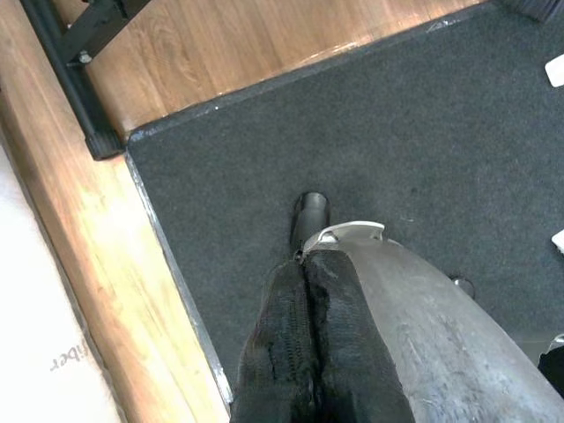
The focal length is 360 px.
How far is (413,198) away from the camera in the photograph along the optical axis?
2.218 ft

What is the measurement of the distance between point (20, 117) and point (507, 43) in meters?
0.887

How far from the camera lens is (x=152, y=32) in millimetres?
616

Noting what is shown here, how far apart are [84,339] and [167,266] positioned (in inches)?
7.73

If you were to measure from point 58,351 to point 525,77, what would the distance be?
0.960 metres

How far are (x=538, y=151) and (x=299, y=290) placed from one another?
2.527 ft

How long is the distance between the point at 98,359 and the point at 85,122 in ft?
1.439

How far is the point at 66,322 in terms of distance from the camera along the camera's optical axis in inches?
24.40

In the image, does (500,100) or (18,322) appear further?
(500,100)

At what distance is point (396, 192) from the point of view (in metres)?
0.674

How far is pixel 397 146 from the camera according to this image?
665 mm

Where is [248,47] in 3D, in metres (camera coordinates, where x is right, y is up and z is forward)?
(-0.075, 0.290, 0.632)

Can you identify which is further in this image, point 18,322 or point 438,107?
point 438,107

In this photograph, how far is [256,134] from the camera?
651 mm

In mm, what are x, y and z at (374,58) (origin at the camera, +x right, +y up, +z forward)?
(154, 276, 649)

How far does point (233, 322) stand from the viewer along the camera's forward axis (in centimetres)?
69.3

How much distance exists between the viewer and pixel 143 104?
0.628 m

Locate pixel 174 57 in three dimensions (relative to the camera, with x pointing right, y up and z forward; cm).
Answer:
(-20.3, 26.8, 62.3)

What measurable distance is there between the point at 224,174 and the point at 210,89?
15.4 cm

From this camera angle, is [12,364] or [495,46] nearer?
[12,364]

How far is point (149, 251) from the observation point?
67.1cm
